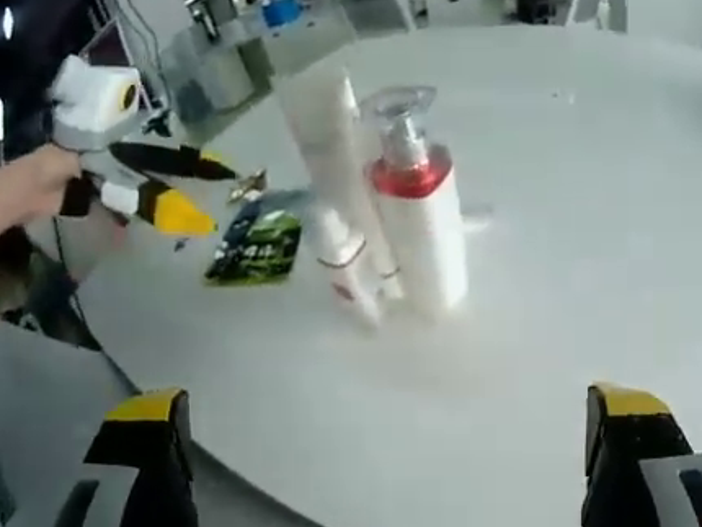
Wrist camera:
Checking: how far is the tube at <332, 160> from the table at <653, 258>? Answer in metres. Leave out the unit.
0.277
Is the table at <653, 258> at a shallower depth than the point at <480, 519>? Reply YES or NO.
NO
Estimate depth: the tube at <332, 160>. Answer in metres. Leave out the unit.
0.196
